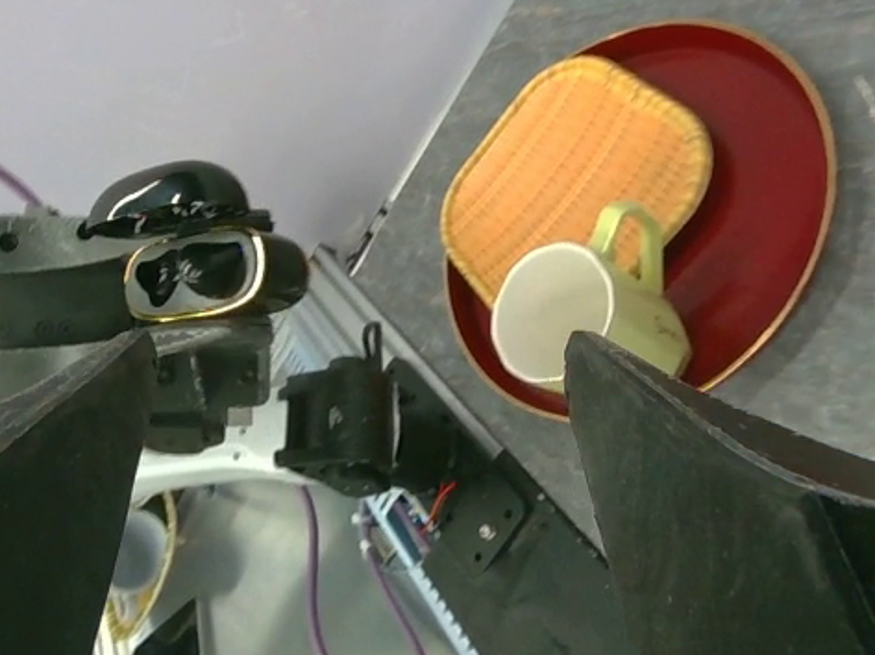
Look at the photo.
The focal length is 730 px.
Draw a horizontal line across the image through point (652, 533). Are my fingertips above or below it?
Above.
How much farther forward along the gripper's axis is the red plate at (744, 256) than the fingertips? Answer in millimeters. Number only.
206
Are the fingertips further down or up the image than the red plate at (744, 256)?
Down.
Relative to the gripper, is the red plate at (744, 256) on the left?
No.
